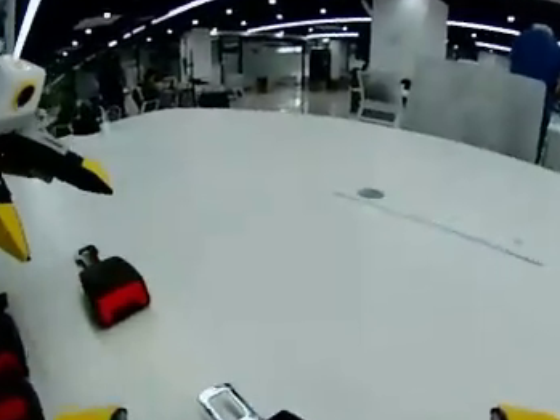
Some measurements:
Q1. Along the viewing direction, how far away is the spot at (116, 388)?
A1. 181 mm

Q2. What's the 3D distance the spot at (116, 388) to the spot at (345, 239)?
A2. 264 mm

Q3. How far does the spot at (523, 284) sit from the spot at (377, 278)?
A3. 156 mm

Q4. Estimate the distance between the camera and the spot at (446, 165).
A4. 638 mm

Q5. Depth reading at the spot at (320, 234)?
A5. 366 mm

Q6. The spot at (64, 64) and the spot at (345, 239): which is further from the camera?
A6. the spot at (64, 64)

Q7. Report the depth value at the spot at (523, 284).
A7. 267 mm

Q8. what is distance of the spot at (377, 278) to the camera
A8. 289 mm

